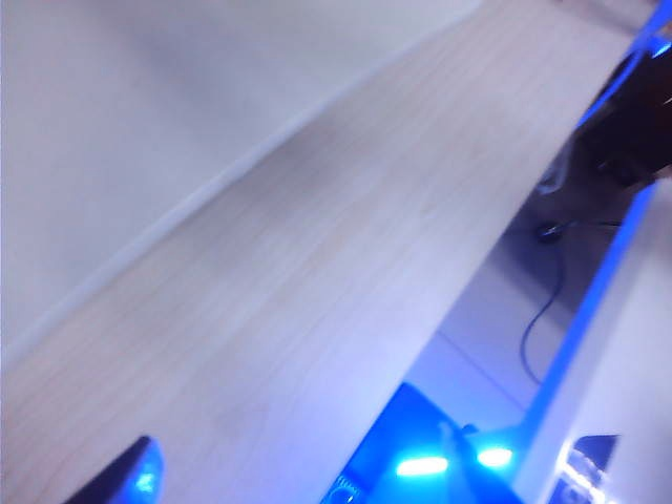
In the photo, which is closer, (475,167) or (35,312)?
(35,312)

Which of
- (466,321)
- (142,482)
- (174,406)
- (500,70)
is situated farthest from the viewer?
(466,321)

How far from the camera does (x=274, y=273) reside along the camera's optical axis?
0.969ft

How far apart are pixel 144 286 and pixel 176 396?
63 millimetres

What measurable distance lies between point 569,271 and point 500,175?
112.5 cm

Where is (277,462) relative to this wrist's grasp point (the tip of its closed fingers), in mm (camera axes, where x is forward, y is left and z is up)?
(165, 27, -76)

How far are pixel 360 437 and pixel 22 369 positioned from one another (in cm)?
18.1

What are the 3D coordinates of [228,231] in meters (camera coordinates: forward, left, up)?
(0.295, 0.072, 0.014)

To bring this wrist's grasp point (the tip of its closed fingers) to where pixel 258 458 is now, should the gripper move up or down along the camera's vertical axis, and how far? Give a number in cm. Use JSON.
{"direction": "down", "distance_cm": 7.2}

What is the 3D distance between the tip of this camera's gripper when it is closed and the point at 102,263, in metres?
0.15

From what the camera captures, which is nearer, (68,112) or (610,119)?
(68,112)

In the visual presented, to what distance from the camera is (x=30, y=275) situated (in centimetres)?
19.9

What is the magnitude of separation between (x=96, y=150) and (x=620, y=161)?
1699mm

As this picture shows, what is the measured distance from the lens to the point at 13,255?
0.20 m

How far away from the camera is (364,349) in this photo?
0.979 feet

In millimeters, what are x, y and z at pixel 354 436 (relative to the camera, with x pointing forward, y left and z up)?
(278, -5, -106)

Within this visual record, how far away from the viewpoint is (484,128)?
0.40 meters

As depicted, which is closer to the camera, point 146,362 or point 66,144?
point 66,144

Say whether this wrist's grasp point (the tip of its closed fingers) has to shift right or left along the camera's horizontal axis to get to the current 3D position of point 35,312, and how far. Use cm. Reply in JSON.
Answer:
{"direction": "left", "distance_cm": 11.7}

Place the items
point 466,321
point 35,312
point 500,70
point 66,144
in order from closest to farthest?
point 35,312 → point 66,144 → point 500,70 → point 466,321

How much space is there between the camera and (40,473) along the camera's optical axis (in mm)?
224

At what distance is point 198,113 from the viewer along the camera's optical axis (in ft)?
0.82

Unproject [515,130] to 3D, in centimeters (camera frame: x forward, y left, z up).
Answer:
(41.1, -14.6, 10.5)

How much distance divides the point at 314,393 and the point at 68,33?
0.759 ft

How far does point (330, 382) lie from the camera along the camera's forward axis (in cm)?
28.4

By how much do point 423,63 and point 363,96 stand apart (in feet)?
0.24

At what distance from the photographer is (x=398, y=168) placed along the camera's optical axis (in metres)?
0.35
